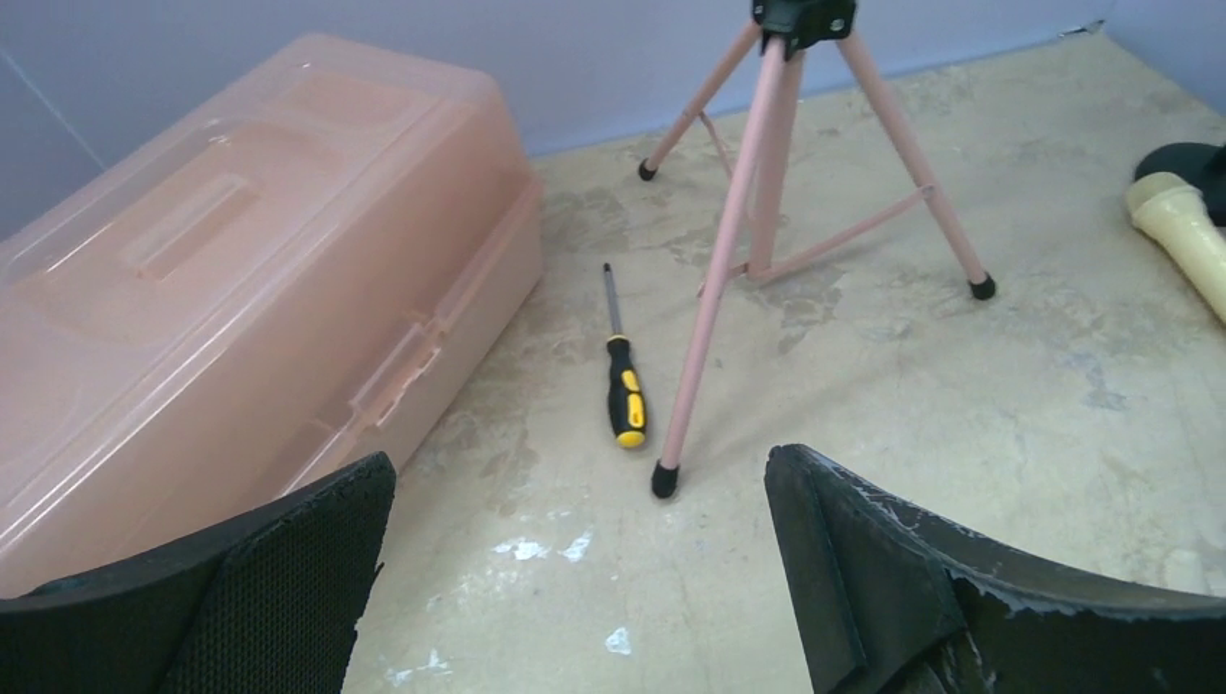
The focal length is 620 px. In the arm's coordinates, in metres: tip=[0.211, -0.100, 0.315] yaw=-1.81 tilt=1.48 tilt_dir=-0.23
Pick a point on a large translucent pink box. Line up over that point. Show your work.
Large translucent pink box: at (262, 297)
Where the gripper would land: (644, 683)
Gap right in the picture: about -0.193 m
Gap up in the picture: about 0.155 m
Picture right, in the arm's axes = (cos(yaw), sin(yaw)) = (cos(-1.81), sin(-1.81)) = (-0.237, -0.972)
Picture up, in the arm's axes = (-sin(yaw), cos(yaw)) = (0.972, -0.237)
Move = gap right * picture right + gap up * picture up = -0.193 * (-0.237, -0.972) + 0.155 * (0.972, -0.237) = (0.196, 0.151) m
Goal = tip + move = (0.211, -0.100) + (0.196, 0.151) = (0.407, 0.051) m
Length of the move = sqrt(0.196^2 + 0.151^2) = 0.247 m
Lined up to begin with (within 0.02 m)? 0.247 >= 0.02, so no
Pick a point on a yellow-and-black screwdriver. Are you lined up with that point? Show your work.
Yellow-and-black screwdriver: at (628, 405)
Where the gripper would land: (644, 683)
Gap right in the picture: about -0.006 m
Gap up in the picture: about 0.187 m
Picture right, in the arm's axes = (cos(yaw), sin(yaw)) = (cos(-1.81), sin(-1.81)) = (-0.237, -0.972)
Picture up, in the arm's axes = (-sin(yaw), cos(yaw)) = (0.972, -0.237)
Move = gap right * picture right + gap up * picture up = -0.006 * (-0.237, -0.972) + 0.187 * (0.972, -0.237) = (0.183, -0.038) m
Goal = tip + move = (0.211, -0.100) + (0.183, -0.038) = (0.394, -0.138) m
Length of the move = sqrt(0.183^2 + (-0.038)^2) = 0.187 m
Lined up (within 0.02 m)? 0.187 >= 0.02, so no
